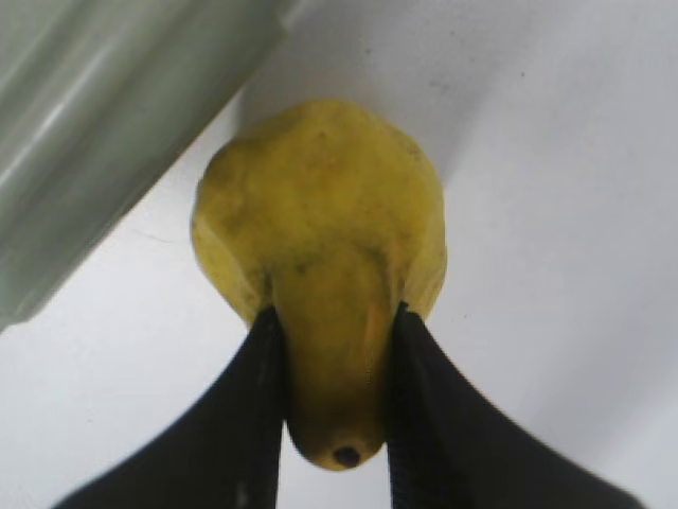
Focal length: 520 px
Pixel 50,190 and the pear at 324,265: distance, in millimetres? 98 millimetres
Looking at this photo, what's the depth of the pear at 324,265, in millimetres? 103 millimetres
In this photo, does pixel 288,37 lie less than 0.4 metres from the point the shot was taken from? yes
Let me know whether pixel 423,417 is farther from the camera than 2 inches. yes
